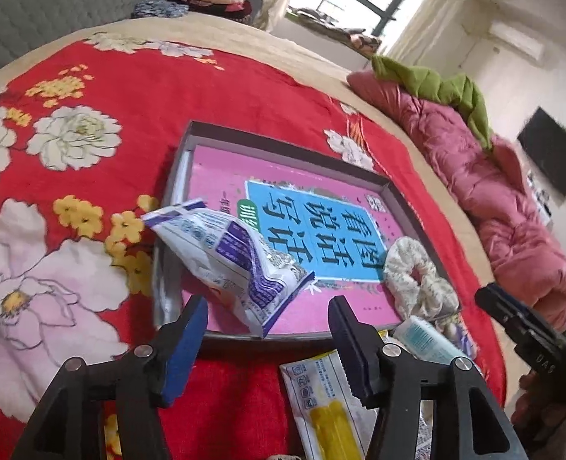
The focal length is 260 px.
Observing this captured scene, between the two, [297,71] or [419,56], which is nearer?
[297,71]

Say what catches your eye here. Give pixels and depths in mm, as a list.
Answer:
- pale blue tissue pack (424, 342): 147 mm
- shallow grey tray (413, 215): 331 mm
- red flowered blanket (192, 87): 333 mm

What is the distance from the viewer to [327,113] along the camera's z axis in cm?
50.4

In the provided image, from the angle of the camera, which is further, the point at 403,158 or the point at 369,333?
the point at 403,158

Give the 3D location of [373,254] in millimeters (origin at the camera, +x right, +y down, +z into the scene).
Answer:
(103, 27, 276)

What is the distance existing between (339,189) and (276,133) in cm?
12.2

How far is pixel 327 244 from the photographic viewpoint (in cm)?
25.2

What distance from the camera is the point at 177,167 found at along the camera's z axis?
201mm

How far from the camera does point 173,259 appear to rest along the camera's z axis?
6.08 inches

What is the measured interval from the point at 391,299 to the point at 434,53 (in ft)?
11.72

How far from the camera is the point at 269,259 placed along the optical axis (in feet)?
0.54

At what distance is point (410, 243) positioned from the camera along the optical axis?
0.28 metres

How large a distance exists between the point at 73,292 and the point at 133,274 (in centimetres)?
4.5

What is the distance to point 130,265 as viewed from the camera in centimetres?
15.0

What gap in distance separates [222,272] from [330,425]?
0.380 feet

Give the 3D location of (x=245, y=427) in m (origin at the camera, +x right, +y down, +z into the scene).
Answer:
(-0.020, 0.115, 0.115)

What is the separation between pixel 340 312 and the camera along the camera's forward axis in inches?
3.89

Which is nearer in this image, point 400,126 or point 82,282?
point 82,282
